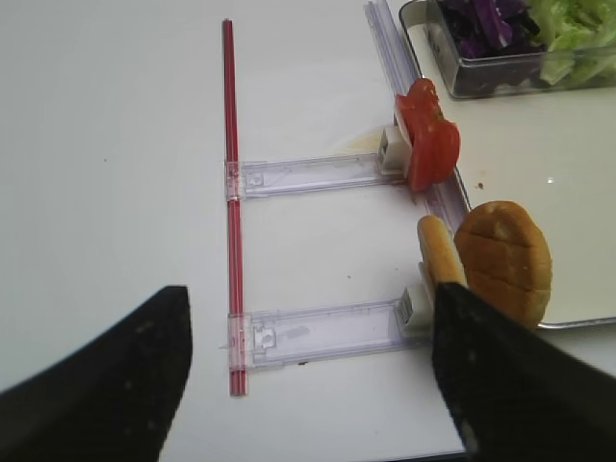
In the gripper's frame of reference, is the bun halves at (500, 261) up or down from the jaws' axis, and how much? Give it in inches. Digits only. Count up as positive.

-2.5

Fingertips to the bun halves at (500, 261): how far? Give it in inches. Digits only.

7.9

